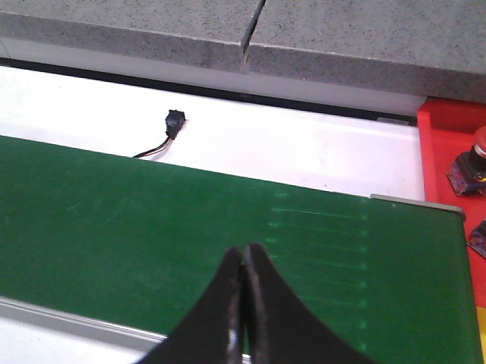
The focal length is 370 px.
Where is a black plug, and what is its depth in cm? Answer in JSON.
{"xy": [176, 117], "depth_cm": 47.3}
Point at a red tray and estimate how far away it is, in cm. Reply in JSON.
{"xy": [448, 121], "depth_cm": 45.4}
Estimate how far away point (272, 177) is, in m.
0.429
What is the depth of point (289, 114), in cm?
49.3
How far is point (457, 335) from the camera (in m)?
0.258
